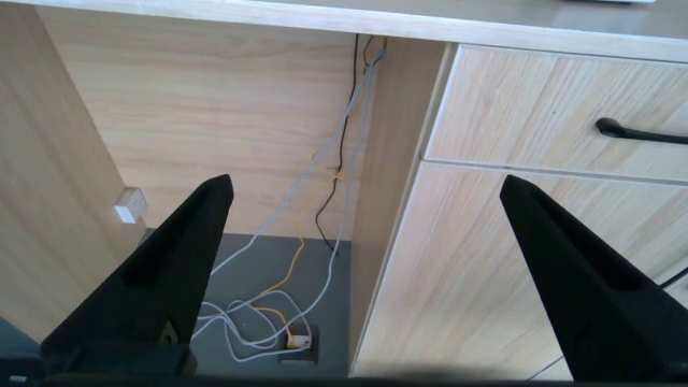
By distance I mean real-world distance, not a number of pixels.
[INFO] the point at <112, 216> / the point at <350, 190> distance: 75.9 centimeters.
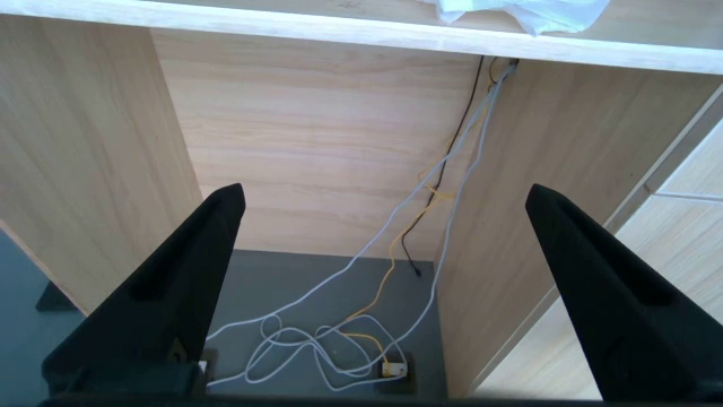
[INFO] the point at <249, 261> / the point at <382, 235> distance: 45.4 centimeters.
